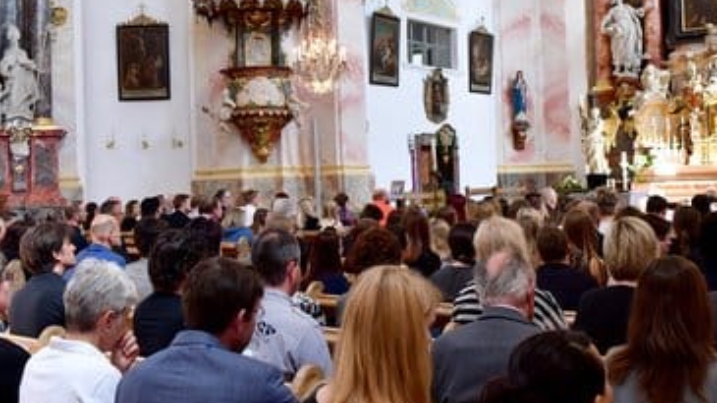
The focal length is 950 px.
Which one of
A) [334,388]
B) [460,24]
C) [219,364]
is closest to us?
[334,388]

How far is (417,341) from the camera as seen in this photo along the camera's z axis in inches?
86.4

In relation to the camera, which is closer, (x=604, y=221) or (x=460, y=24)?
(x=604, y=221)

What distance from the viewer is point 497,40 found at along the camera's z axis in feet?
65.1

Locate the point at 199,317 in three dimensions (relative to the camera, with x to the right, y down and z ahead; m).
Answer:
(-0.45, 0.33, 2.71)

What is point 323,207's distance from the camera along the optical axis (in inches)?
591

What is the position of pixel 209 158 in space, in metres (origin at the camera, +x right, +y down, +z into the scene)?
(-2.45, -0.71, 15.61)

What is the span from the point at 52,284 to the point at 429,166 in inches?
498

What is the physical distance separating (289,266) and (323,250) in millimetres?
1768

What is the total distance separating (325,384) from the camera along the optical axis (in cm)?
257

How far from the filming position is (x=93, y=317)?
314 cm

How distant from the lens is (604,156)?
61.6 ft

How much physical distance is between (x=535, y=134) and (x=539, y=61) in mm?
1550

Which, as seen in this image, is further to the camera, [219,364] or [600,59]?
[600,59]

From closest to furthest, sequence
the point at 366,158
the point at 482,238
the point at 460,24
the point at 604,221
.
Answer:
1. the point at 482,238
2. the point at 604,221
3. the point at 366,158
4. the point at 460,24

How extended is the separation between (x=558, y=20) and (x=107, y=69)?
9530 millimetres

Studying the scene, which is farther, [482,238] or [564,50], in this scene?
[564,50]

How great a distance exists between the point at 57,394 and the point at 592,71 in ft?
59.5

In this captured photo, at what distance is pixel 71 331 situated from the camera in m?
3.17

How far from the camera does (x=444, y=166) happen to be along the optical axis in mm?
17475

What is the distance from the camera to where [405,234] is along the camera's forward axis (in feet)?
19.2

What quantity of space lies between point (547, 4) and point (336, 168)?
24.8 feet

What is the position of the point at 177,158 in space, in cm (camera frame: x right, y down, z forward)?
(-304, -73, 1602)
